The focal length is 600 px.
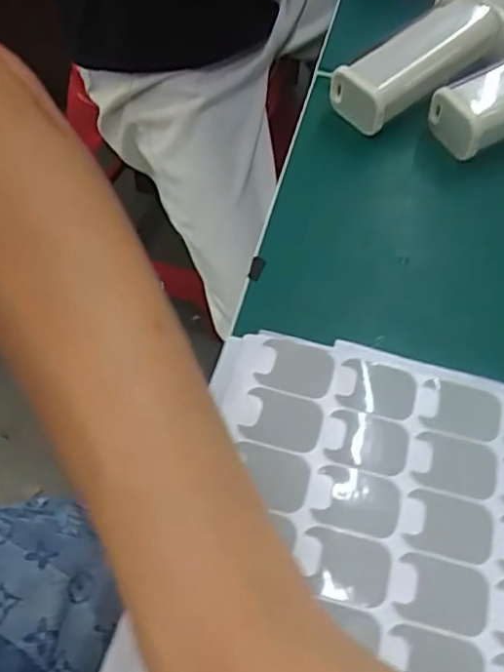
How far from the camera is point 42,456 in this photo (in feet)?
3.322

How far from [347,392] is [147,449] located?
0.129 m

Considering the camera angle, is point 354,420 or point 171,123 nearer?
point 354,420

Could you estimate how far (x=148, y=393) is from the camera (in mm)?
165

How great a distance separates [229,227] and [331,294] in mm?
281

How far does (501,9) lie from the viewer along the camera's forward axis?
36.0 centimetres

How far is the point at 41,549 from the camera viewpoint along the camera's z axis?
411mm

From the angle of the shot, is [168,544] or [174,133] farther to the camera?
[174,133]

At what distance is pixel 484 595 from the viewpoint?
0.217 metres

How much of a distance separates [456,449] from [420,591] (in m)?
0.062

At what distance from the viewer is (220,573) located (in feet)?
0.464

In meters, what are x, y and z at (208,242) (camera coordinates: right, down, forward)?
(-0.052, -0.110, 0.730)

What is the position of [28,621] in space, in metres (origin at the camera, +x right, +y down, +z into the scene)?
(-0.145, 0.185, 0.381)

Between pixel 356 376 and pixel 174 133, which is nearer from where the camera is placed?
pixel 356 376

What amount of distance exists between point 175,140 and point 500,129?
0.465m

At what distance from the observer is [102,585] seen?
418 mm

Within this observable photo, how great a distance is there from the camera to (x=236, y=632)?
5.24 inches

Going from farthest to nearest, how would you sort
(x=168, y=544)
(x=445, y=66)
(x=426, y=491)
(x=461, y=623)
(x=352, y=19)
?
1. (x=352, y=19)
2. (x=445, y=66)
3. (x=426, y=491)
4. (x=461, y=623)
5. (x=168, y=544)

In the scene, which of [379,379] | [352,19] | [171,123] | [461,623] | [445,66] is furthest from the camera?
[171,123]

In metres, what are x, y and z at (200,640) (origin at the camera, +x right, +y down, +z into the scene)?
(-0.012, 0.068, 0.131)

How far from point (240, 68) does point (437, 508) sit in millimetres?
640

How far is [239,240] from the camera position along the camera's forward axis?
70.9cm

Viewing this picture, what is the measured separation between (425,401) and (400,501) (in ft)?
0.158
